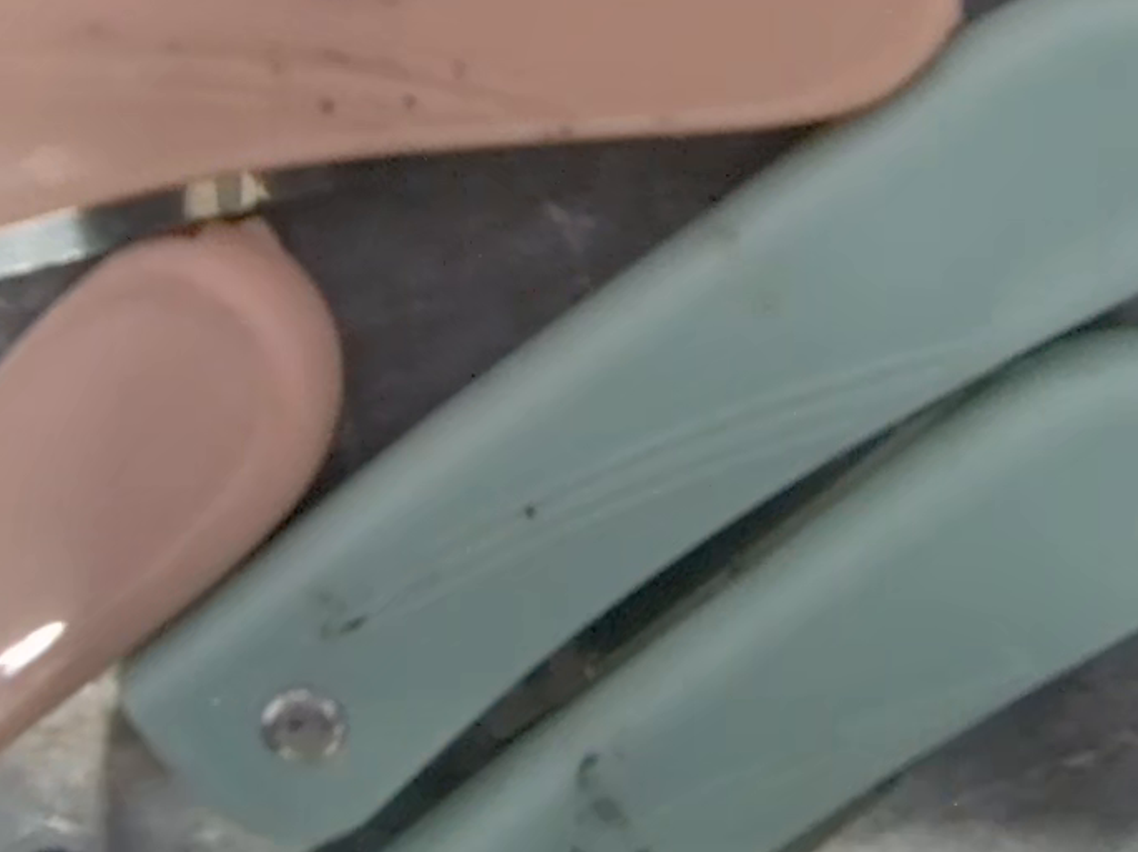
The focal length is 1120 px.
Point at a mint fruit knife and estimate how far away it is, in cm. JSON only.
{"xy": [1079, 497], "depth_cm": 8.8}
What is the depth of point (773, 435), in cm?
8.6
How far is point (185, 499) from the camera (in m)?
0.08
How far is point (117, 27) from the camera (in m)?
0.07
